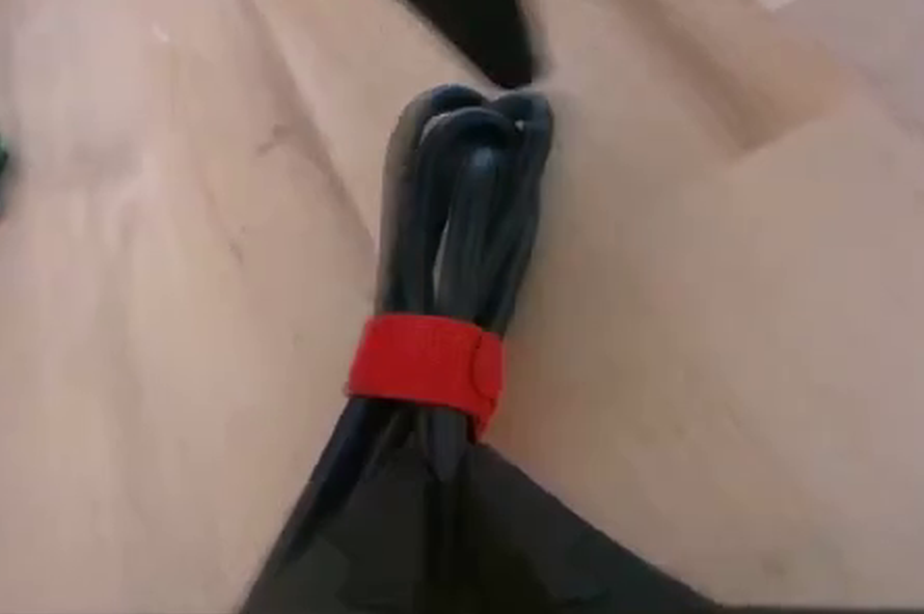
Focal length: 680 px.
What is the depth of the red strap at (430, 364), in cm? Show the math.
Physical span ≈ 2.3 cm
Edge pixels: (359, 343), (500, 385)
Span in pixels = √((500 - 359)² + (385 - 343)²) = 147 px
Depth = focal length × physical span / span in pixels = 680 × 2.3 / 147 = 10.6 cm
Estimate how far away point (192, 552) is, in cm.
14.2
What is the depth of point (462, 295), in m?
0.110
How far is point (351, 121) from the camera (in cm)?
16.8
